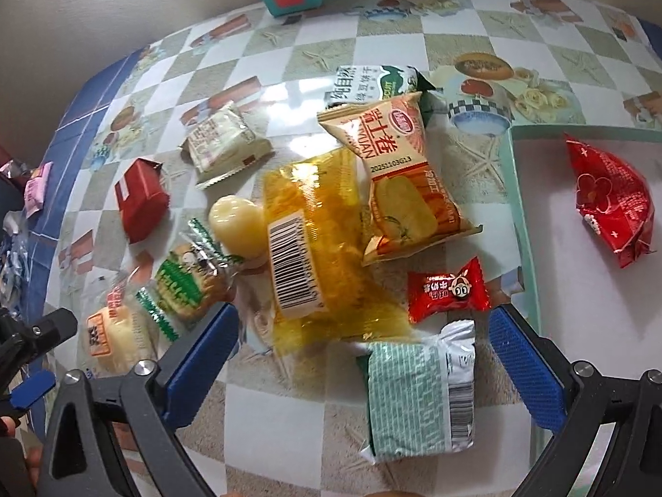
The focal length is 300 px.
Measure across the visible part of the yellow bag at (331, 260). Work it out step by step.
True span ≈ 9.9 cm
Edges: (318, 155), (341, 338)
Apparent span = √((341 - 318)² + (338 - 155)²) = 184 px
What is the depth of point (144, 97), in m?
0.299
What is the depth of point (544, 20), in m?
0.247
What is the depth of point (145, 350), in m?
0.152
